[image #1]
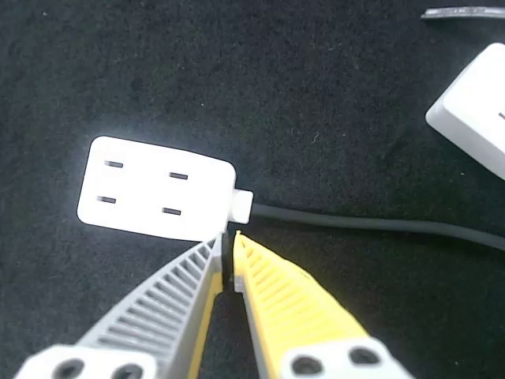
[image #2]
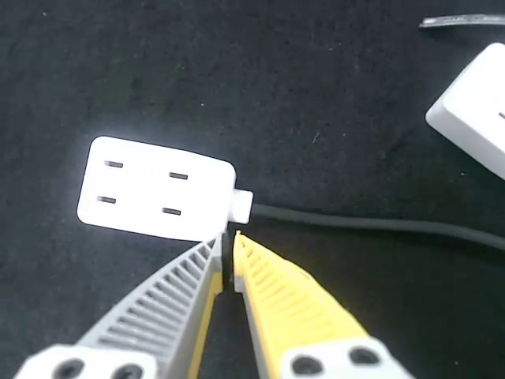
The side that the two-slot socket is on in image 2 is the left.
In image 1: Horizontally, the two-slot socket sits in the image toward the left.
